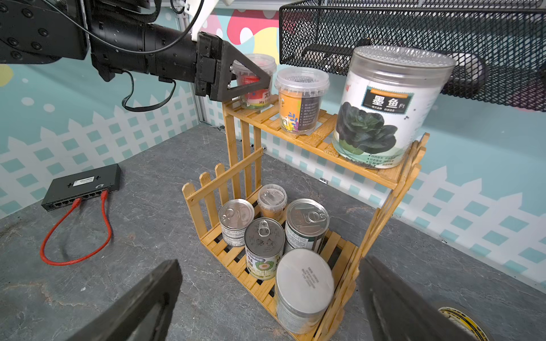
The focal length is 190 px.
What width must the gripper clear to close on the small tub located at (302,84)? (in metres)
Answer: 0.054
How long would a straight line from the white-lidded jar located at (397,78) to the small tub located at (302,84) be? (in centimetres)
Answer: 9.5
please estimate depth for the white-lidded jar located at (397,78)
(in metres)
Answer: 0.160
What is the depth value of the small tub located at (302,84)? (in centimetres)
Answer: 22.2
